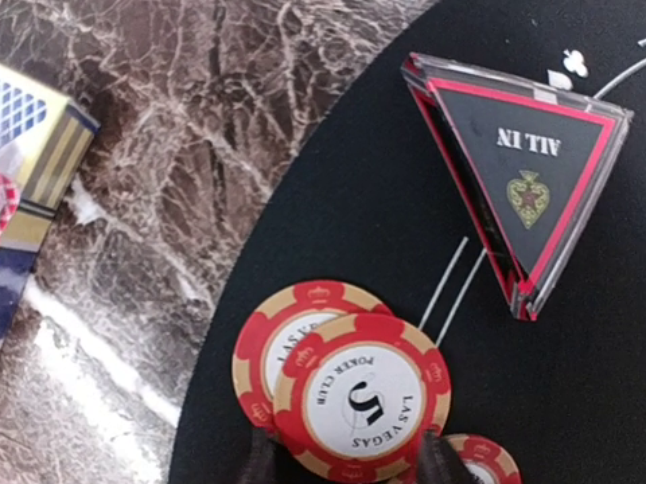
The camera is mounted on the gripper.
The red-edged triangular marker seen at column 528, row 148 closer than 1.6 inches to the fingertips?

No.

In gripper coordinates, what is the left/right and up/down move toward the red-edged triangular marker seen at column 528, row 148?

1.8 inches right, 2.2 inches up.

